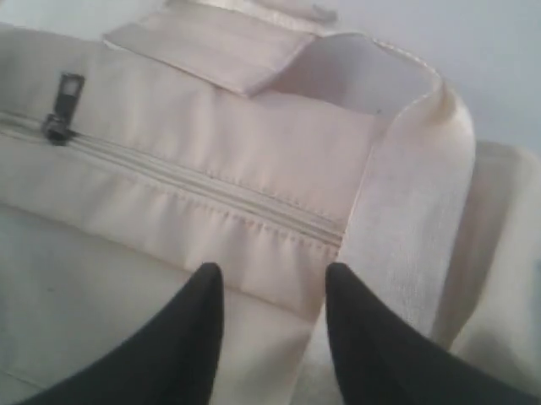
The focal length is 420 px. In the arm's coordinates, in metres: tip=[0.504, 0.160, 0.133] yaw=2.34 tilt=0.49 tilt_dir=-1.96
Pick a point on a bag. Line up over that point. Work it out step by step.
Bag: at (209, 153)
Spot straight below the gripper: (296, 279)
Gap right in the picture: about -0.040 m
Gap up in the picture: about 0.052 m
Picture right, in the arm's axes = (cos(yaw), sin(yaw)) = (cos(2.34), sin(2.34)) = (-0.696, 0.718)
Picture up, in the arm's axes = (-sin(yaw), cos(yaw)) = (-0.718, -0.696)
Move = gap right * picture right + gap up * picture up = -0.040 * (-0.696, 0.718) + 0.052 * (-0.718, -0.696) = (-0.009, -0.065) m
New position = tip + move = (0.504, 0.160) + (-0.009, -0.065) = (0.495, 0.095) m
Distance to move = sqrt((-0.009)^2 + (-0.065)^2) = 0.066 m
Already lined up (within 0.02 m)? 0.066 >= 0.02, so no
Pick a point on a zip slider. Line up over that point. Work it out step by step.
Zip slider: at (55, 128)
Spot straight below the gripper: (296, 279)
Gap right in the picture: about -0.115 m
Gap up in the picture: about 0.065 m
Picture right, in the arm's axes = (cos(yaw), sin(yaw)) = (cos(2.34), sin(2.34)) = (-0.696, 0.718)
Picture up, in the arm's axes = (-sin(yaw), cos(yaw)) = (-0.718, -0.696)
Move = gap right * picture right + gap up * picture up = -0.115 * (-0.696, 0.718) + 0.065 * (-0.718, -0.696) = (0.033, -0.128) m
New position = tip + move = (0.504, 0.160) + (0.033, -0.128) = (0.537, 0.032) m
Distance to move = sqrt(0.033^2 + (-0.128)^2) = 0.132 m
Already lined up (within 0.02 m)? 0.132 >= 0.02, so no
